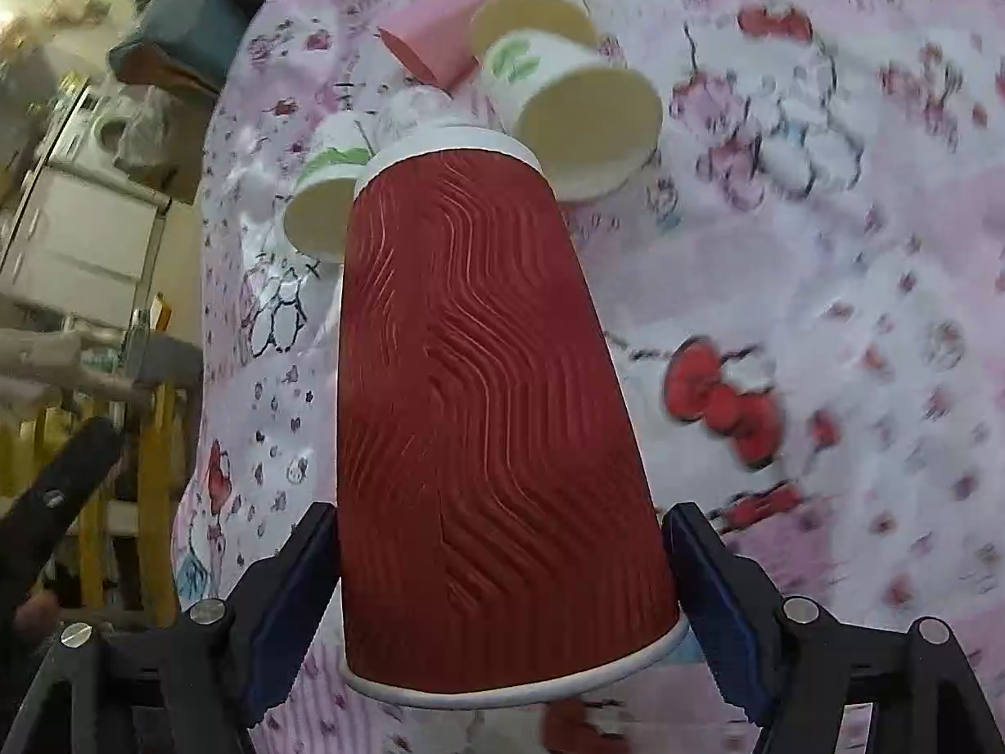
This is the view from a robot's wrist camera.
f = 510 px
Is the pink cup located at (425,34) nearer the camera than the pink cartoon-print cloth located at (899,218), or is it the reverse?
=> The pink cartoon-print cloth.
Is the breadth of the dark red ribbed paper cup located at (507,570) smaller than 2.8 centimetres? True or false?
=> False.
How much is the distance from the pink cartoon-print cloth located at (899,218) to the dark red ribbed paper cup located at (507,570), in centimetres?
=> 20.6 centimetres.
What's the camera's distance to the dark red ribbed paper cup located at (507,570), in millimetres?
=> 78 millimetres.
